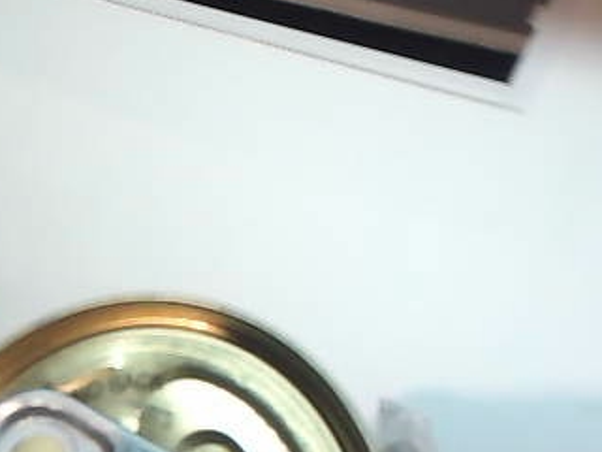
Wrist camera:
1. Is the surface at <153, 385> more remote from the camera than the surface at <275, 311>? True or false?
False
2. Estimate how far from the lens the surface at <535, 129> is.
0.416 m
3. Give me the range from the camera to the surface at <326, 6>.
0.478 m
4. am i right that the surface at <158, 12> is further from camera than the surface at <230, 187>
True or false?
True
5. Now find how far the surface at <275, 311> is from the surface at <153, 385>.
0.299 m
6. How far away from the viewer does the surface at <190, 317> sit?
0.101 m
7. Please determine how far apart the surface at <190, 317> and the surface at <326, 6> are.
0.401 m
